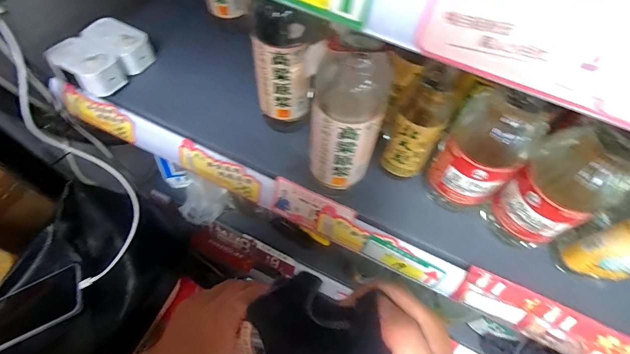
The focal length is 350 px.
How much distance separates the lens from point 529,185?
1.061ft

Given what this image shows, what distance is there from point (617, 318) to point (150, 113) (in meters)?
0.655

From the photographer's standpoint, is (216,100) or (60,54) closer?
(60,54)

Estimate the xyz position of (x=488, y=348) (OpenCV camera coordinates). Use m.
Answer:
(0.299, 0.296, 0.608)

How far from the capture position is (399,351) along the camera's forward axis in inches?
8.10

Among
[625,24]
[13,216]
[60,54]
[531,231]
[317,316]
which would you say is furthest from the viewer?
[13,216]

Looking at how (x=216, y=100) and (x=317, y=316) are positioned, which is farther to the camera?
(x=216, y=100)

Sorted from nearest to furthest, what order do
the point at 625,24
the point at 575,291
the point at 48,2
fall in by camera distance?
1. the point at 625,24
2. the point at 575,291
3. the point at 48,2

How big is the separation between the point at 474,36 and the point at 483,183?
0.751 feet

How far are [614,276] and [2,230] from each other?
34.92 inches

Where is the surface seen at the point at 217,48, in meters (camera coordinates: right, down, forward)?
(-0.149, -0.196, 0.534)

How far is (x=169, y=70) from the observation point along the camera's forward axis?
519 mm

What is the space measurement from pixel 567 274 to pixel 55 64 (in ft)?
2.211

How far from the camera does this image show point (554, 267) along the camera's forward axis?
42.0cm

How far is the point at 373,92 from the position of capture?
0.943 ft

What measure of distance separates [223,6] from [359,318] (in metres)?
0.467

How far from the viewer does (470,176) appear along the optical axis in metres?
0.337

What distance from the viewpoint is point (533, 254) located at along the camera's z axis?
430 millimetres

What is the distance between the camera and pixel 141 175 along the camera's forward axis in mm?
911

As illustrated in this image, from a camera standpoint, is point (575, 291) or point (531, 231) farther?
point (575, 291)

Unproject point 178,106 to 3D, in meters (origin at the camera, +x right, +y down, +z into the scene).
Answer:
(-0.214, -0.111, 0.552)

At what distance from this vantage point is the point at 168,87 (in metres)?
0.528

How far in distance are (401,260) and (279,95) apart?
22.9 centimetres
